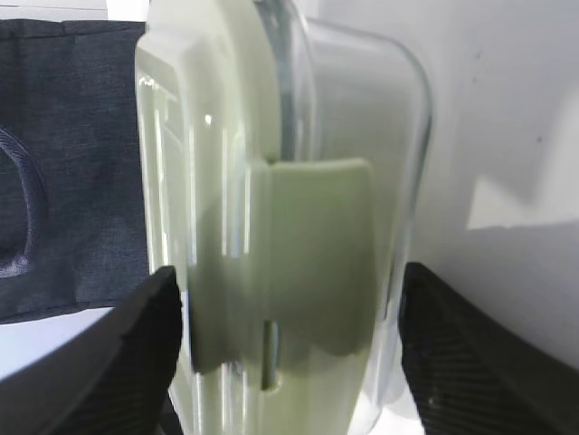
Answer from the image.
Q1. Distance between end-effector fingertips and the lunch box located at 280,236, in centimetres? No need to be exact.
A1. 4 cm.

